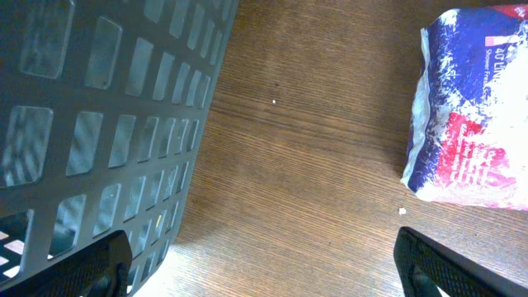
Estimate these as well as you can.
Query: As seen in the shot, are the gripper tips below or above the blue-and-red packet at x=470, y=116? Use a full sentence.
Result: The gripper tips appear below the blue-and-red packet at x=470, y=116 in the shot.
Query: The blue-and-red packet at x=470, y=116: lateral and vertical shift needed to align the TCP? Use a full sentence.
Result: Relative to where the gripper currently aims, the blue-and-red packet at x=470, y=116 lies 0.134 m right and 0.015 m up.
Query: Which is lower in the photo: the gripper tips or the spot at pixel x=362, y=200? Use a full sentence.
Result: The gripper tips are lower in the photo.
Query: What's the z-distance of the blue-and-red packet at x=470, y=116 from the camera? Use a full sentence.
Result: The blue-and-red packet at x=470, y=116 has a depth from the camera of 0.172 m.
